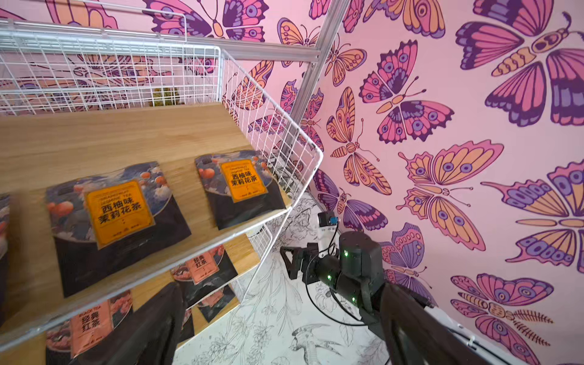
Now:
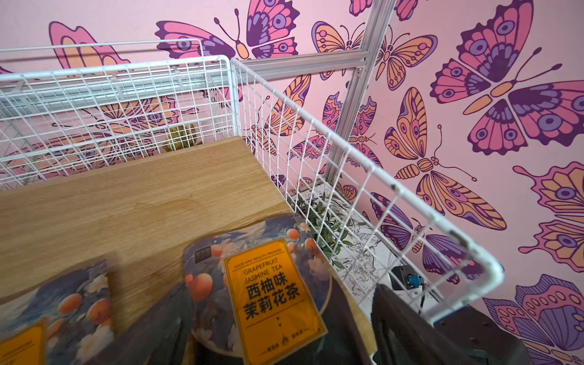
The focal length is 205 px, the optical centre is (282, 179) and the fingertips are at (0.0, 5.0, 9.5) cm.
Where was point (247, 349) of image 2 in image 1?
[233, 194]
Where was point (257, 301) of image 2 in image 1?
[237, 180]
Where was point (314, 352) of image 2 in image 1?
[262, 198]
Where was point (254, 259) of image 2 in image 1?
[235, 165]
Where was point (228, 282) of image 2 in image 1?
[223, 172]
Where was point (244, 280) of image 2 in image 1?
[230, 172]
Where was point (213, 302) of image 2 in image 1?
[215, 179]
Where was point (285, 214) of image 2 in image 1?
[250, 150]
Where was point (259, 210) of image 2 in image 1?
[236, 146]
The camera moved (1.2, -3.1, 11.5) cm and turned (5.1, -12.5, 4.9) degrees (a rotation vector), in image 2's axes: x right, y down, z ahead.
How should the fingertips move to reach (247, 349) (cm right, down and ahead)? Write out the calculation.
In image 1: (233, 194)
Lens distortion: small
Corrected for the turn = (233, 194) rotated by (-5.1, 12.5, -4.9) degrees = (281, 214)
Disparity in y = 214 - 349 = -135 px
Pixels from centre = 214 - 179 = 35 px
Depth = (focal length × move down - pixels from centre × move ahead) / disparity = (205 × (-3.1) - 35 × 11.5) / (-135) = (-635.5 - 402.5) / (-135) = -1038 / (-135) = 7.7 cm
Right of the camera ≈ -1.3 cm
Down from the camera ≈ 6.0 cm
From the fingertips = (right, down, depth) - fingertips = (-1.3, 6.0, 7.7) - (0.0, 5.0, 9.5) = (-1.3, 1.0, -1.8) cm
Would closing now pinch that exact spot? yes
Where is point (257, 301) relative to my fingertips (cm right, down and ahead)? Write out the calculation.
In image 1: (237, 180)
Lens distortion: small, but non-square pixels can throw off triangulation
Depth by eye ≈ 9.8 cm
Right of the camera ≈ -1.2 cm
Down from the camera ≈ 5.5 cm
From the fingertips = (right, down, depth) - fingertips = (-1.2, 5.5, 9.8) - (0.0, 5.0, 9.5) = (-1.2, 0.5, 0.3) cm
Would closing now pinch that exact spot? yes
